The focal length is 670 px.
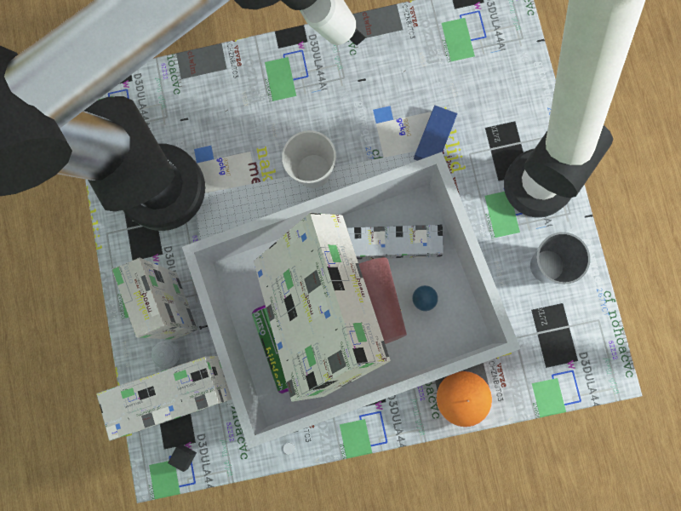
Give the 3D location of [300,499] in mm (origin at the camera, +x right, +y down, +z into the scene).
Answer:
(-96, 591, 1634)

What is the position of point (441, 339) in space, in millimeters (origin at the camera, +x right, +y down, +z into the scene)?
(158, 131, 1053)

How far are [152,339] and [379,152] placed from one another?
0.474 meters

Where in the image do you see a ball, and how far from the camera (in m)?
(425, 298), 1.023 m

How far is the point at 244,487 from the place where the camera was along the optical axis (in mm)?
1644

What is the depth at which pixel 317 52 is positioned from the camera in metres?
1.135

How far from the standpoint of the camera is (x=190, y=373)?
2.887 ft

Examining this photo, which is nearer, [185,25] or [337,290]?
[185,25]

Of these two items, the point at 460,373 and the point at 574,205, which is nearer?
the point at 460,373

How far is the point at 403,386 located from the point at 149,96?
25.25 inches

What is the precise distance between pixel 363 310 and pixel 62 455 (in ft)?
3.817

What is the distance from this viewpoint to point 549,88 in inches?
43.59

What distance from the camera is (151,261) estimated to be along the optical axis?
109.8 centimetres

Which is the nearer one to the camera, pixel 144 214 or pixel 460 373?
pixel 460 373

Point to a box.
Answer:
(154, 301)

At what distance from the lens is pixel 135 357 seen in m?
1.077

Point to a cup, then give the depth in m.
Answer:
(309,158), 1.103 m

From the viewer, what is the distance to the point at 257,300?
107.5cm

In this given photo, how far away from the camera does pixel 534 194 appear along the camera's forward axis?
3.396 feet

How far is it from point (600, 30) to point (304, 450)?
0.733 m
